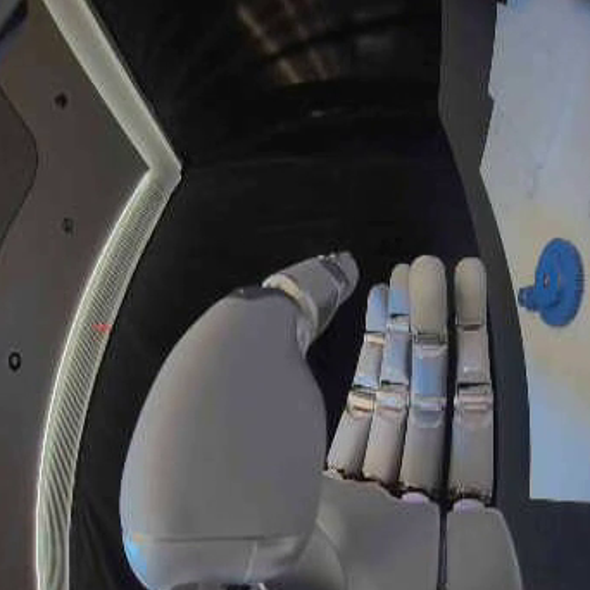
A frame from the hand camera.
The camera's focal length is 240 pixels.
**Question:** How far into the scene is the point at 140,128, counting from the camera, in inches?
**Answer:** 57.0 in

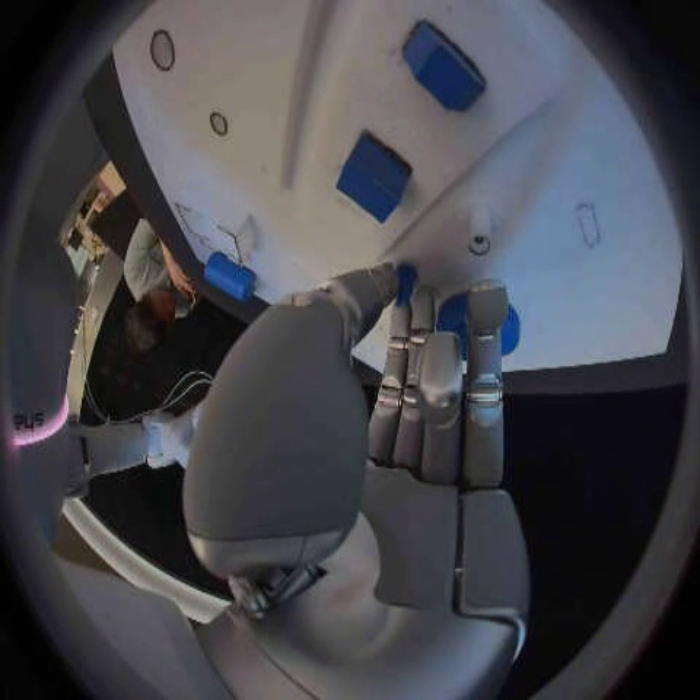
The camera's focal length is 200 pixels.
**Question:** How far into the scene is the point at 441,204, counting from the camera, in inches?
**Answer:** 3.1 in

